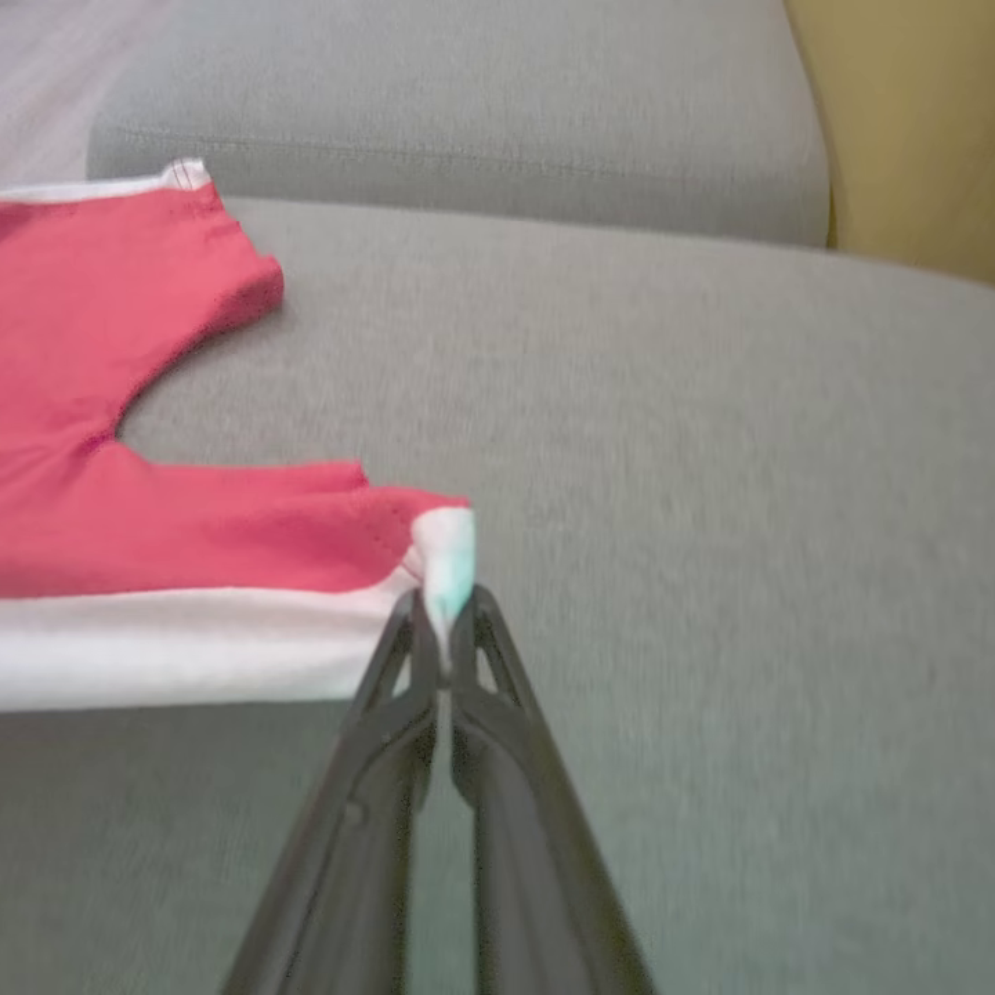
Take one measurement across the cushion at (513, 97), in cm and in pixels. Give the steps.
True size ≈ 50.5 cm
Edges: (133, 64), (817, 124)
Size in pixels = √((817 - 133)² + (124 - 64)²) = 687 px
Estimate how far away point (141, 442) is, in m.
0.241
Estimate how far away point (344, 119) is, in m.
0.465
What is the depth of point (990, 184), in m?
0.377
